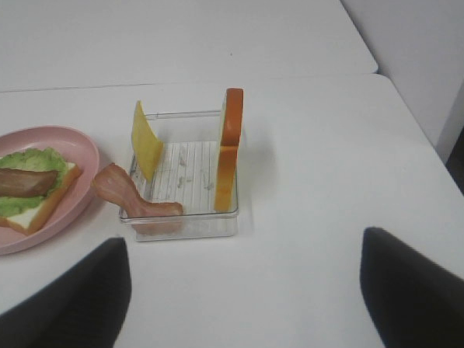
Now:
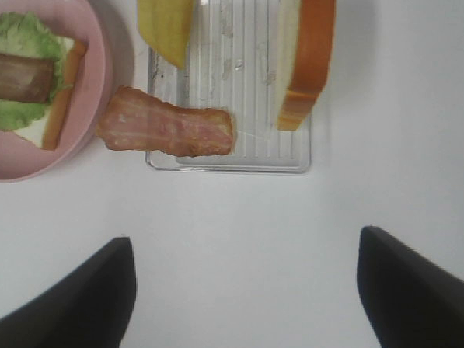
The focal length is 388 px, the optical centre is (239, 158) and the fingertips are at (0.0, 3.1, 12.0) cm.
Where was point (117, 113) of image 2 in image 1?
[107, 176]
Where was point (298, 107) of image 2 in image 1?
[227, 162]
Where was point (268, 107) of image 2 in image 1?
[209, 202]
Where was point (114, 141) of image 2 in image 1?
[102, 192]
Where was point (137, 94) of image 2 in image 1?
[122, 172]
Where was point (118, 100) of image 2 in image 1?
[109, 169]
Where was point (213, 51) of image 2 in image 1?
[172, 173]
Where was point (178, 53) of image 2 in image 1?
[149, 171]
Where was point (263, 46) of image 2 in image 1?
[206, 170]
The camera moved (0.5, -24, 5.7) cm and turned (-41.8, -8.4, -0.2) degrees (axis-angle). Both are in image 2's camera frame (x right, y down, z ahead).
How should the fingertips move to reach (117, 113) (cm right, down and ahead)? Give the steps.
Match in image 1: (107, 176)
Lens distortion: small
Corrected for the turn = (107, 176) rotated by (41.8, 8.4, 0.2) degrees = (143, -152)
Disparity in y = -152 - 113 = -265 px
Pixels from centre = -152 - 158 = -310 px
Depth = (focal length · move down - pixels from centre · move ahead) / disparity = (388 · (-24) - (-310) · 5.7) / (-265) = (-9312 - (-1767)) / (-265) = -7545 / (-265) = 28.5 cm
Right of the camera = (x - centre x) · depth / focal length = (117 - 239) · 28.5 / 388 = -9.0 cm
Down from the camera = (y - centre y) · depth / focal length = (113 - 158) · 28.5 / 388 = -3.3 cm
From the fingertips = (right, down, depth) - fingertips = (-9.0, -3.3, 28.5) - (0.0, 3.1, 12.0) = (-9.0, -6.4, 16.5) cm
Would the fingertips close on that exact spot? no
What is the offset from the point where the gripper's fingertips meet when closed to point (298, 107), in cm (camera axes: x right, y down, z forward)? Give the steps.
Match in image 1: (227, 162)
Lens distortion: small
Corrected for the turn = (227, 162) rotated by (41.8, 8.4, 0.2) degrees = (293, -184)
Disparity in y = -184 - 107 = -291 px
Pixels from centre = -184 - 158 = -342 px
Depth = (focal length · move down - pixels from centre · move ahead) / disparity = (388 · (-24) - (-342) · 5.7) / (-291) = (-9312 - (-1949.4)) / (-291) = -7362.6 / (-291) = 25.3 cm
Right of the camera = (x - centre x) · depth / focal length = (298 - 239) · 25.3 / 388 = 3.8 cm
Down from the camera = (y - centre y) · depth / focal length = (107 - 158) · 25.3 / 388 = -3.3 cm
From the fingertips = (right, down, depth) - fingertips = (3.8, -3.3, 25.3) - (0.0, 3.1, 12.0) = (3.8, -6.4, 13.3) cm
Would the fingertips close on that exact spot? no
